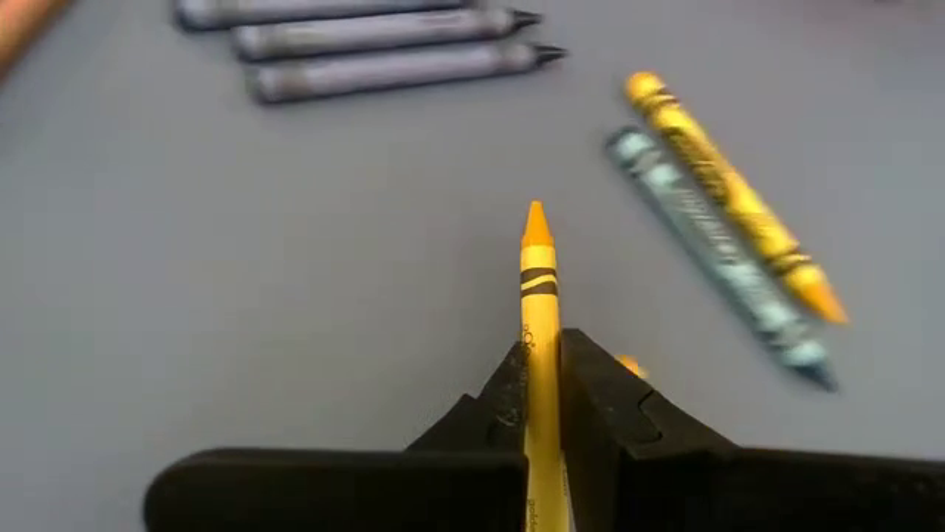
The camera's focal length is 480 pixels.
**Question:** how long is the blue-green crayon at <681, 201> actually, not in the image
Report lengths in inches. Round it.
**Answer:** 4 in

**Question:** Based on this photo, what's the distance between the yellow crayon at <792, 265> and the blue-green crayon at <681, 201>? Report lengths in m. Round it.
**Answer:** 0.04 m

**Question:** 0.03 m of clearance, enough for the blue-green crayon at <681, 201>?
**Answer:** yes

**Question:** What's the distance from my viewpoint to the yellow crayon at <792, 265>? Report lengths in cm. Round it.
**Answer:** 13 cm

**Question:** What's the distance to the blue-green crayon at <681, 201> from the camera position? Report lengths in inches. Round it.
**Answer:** 5 in

